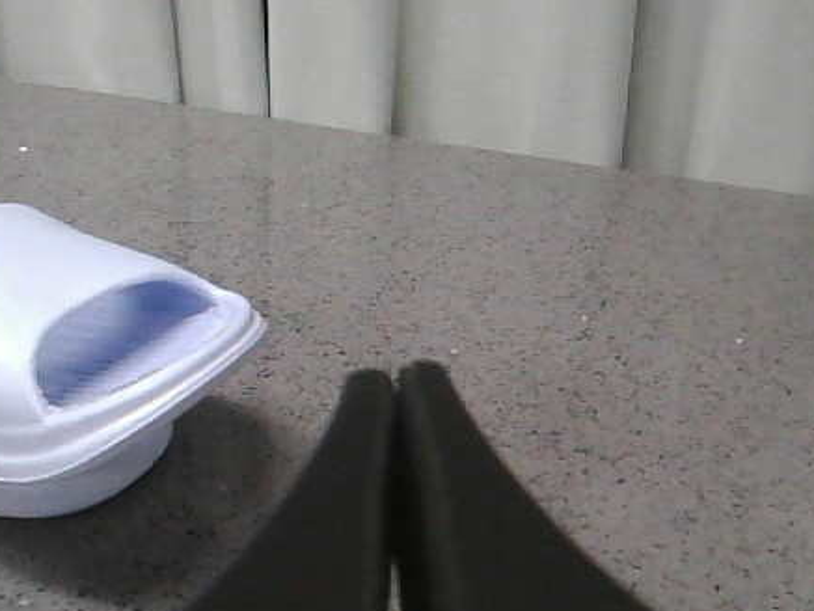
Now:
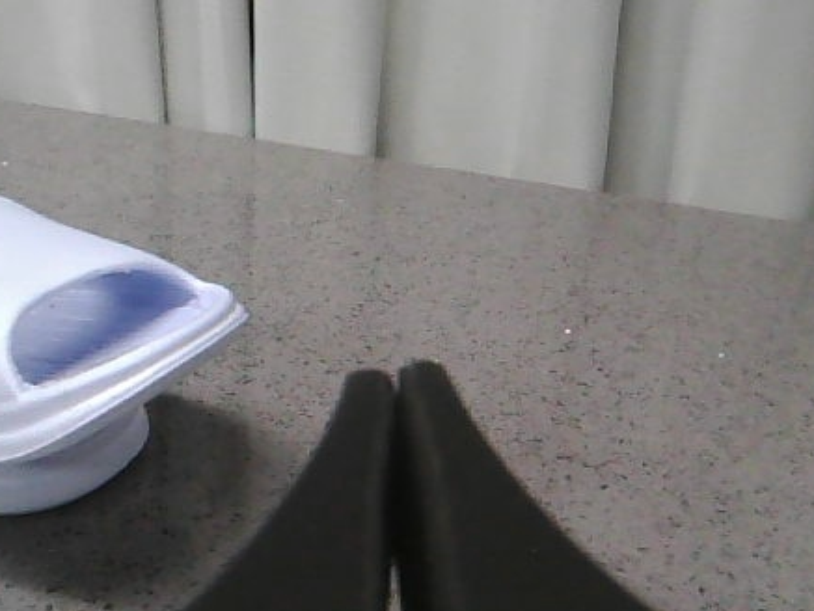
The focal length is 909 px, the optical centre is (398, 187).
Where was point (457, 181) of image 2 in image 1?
[473, 160]
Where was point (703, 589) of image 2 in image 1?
[718, 587]
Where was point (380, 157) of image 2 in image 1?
[396, 135]
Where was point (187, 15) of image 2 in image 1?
out of view
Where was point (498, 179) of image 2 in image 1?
[514, 157]
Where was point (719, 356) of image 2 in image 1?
[737, 342]
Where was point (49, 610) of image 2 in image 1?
out of view
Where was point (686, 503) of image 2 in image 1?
[702, 498]
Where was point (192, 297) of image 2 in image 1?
[212, 304]
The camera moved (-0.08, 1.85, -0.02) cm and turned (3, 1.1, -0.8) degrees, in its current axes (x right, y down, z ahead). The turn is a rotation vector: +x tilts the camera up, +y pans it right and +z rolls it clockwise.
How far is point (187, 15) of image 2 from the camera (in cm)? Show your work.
Same point in image 1: out of view, so can't triangulate
Depth by eye ≈ 69.1 cm
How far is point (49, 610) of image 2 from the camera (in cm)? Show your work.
Same point in image 1: out of view, so can't triangulate
Depth by eye ≈ 27.9 cm
